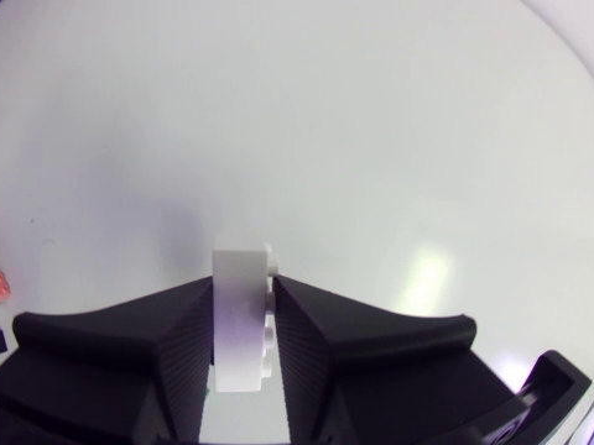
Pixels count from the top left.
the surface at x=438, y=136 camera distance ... 211mm
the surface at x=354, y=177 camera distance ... 208mm
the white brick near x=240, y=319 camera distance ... 119mm
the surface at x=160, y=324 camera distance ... 57mm
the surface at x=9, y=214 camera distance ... 196mm
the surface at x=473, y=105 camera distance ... 213mm
